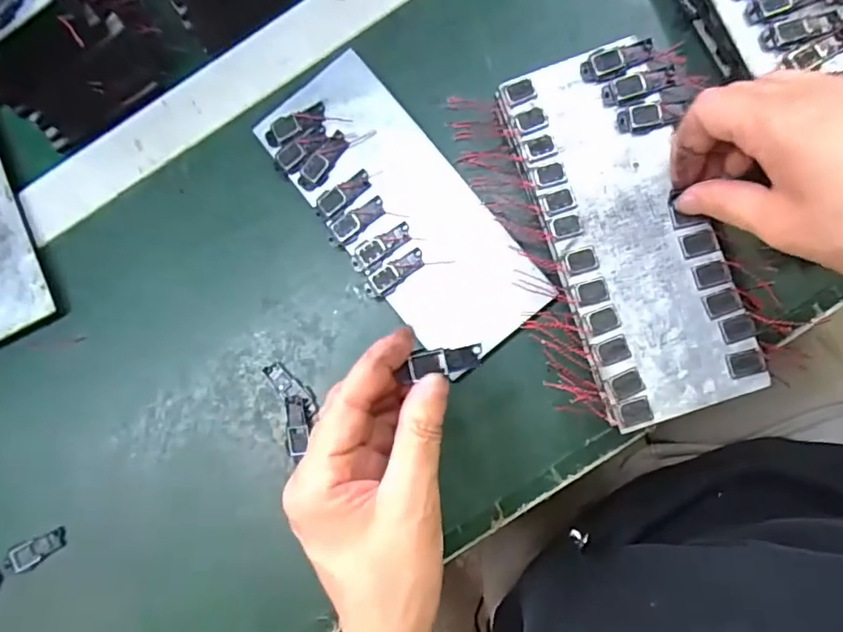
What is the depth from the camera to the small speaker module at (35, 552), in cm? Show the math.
Edge pixels: (4, 566), (66, 539)
Real size across the view ~ 4.1 cm
Size in pixels = sqrt((66 - 4)**2 + (566 - 539)**2) = 68 px
Focal length ~ 560 px
Depth = focal length * real size / size in pixels = 560 * 4.1 / 68 = 33.8 cm
